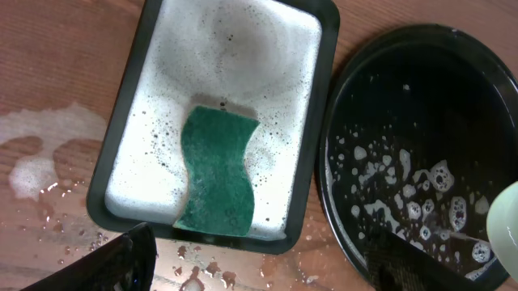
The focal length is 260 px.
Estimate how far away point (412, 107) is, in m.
0.34
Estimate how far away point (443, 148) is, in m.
0.35
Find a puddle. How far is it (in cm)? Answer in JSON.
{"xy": [40, 158], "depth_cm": 23.2}
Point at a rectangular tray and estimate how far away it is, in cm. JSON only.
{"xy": [319, 96], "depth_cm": 29.4}
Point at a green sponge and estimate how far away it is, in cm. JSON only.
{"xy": [216, 175], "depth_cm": 24.1}
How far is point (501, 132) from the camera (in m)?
0.38
